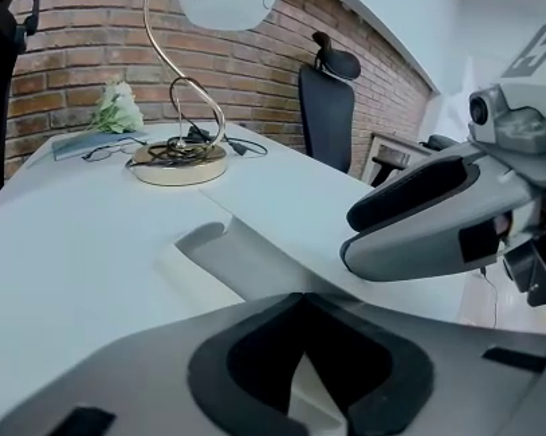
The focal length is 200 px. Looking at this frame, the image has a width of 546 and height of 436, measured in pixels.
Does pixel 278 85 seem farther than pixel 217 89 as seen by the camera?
Yes

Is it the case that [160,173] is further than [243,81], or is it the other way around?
[243,81]

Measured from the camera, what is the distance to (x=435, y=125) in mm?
1883

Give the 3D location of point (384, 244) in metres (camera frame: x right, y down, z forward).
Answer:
(0.051, 0.014, 0.085)

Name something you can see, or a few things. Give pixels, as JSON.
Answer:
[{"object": "glasses case", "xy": [224, 256]}]

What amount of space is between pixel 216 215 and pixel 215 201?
0.028 m

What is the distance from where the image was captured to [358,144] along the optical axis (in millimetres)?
1377

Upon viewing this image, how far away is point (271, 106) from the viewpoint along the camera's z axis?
813 millimetres

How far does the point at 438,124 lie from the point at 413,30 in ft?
4.913

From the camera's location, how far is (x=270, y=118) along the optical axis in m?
0.845

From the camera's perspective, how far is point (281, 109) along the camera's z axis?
0.848 meters

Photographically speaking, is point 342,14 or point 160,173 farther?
point 342,14

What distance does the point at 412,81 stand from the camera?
138.5 cm

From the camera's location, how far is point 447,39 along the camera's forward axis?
1.179 meters

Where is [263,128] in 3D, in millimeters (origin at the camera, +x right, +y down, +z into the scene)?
(-49, -402, 853)

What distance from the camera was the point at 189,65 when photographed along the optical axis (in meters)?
0.550

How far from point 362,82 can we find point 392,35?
36.3cm

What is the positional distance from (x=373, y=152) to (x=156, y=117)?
1.517 m
